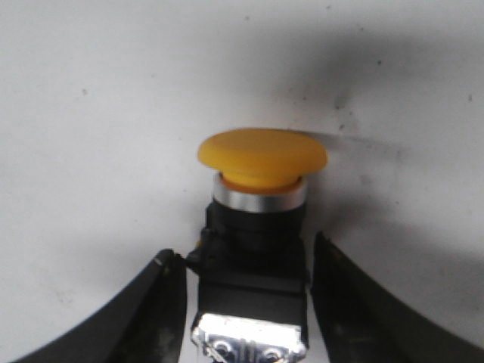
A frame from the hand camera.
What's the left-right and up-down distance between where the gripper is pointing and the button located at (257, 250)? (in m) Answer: right by 0.002, up by 0.013
